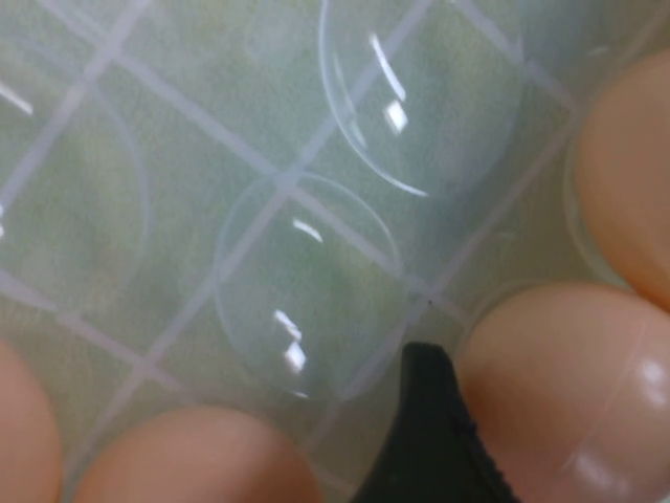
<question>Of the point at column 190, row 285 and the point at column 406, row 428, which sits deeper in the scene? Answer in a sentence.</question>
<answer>When the point at column 190, row 285 and the point at column 406, row 428 are compared by camera distance, the farther is the point at column 190, row 285.</answer>
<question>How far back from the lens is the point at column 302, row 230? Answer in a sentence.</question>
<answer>The camera is separated from the point at column 302, row 230 by 11.9 cm.</answer>
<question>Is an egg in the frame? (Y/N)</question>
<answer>Y</answer>
